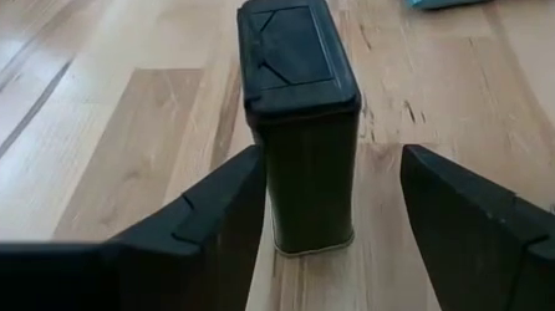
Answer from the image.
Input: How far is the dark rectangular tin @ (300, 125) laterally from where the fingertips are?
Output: left: 0.010 m
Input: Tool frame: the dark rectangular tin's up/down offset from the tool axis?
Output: up: 0.013 m
